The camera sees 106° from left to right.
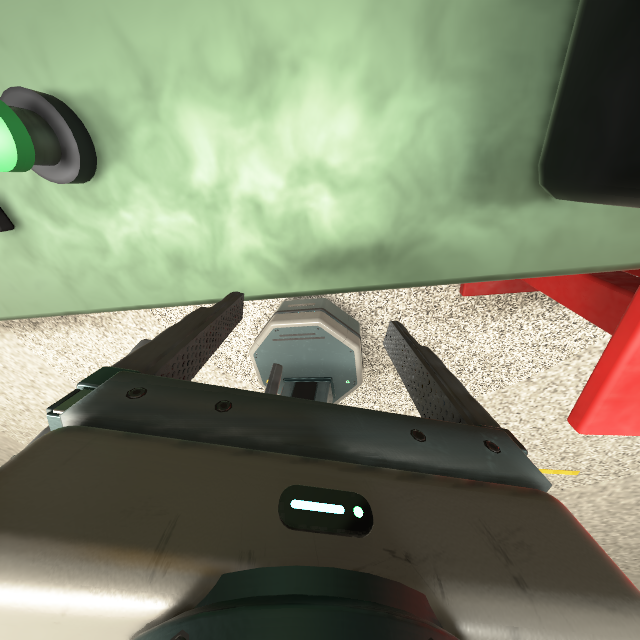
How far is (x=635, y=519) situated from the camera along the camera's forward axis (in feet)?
6.073

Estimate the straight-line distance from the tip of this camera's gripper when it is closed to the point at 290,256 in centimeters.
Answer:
10.4

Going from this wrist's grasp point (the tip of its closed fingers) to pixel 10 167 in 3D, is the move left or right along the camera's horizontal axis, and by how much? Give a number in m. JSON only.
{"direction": "left", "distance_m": 0.264}

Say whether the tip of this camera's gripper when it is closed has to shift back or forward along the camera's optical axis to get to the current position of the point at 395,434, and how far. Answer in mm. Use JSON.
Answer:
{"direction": "back", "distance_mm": 137}

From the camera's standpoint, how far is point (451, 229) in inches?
9.40

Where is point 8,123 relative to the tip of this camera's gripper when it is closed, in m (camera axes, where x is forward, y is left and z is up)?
(-0.017, 0.247, 0.157)

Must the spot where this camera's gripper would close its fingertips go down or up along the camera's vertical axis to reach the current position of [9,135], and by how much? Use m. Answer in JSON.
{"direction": "up", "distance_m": 0.149}

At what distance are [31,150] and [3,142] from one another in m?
0.015

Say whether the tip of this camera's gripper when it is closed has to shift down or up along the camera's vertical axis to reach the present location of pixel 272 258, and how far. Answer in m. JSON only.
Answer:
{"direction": "up", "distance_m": 0.072}

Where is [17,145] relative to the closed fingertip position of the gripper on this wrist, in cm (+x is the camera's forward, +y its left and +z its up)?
(-1.1, 24.8, 14.4)

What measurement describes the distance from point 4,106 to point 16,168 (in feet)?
0.145

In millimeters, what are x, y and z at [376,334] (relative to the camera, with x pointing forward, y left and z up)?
(1320, -313, -80)

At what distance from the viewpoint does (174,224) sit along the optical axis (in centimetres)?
27.5

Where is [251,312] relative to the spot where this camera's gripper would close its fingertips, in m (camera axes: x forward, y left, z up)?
(1.151, 0.388, 0.042)

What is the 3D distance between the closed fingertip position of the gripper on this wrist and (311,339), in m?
0.873

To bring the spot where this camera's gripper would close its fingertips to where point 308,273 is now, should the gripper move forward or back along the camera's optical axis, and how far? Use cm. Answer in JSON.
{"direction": "forward", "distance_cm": 7.5}

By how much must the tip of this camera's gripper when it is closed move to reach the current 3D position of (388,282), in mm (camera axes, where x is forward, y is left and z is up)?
(67, -82, 43)

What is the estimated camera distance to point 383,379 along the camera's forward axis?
58.20 inches

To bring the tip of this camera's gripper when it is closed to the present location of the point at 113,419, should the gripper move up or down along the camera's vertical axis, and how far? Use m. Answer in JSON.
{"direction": "down", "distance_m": 0.025}
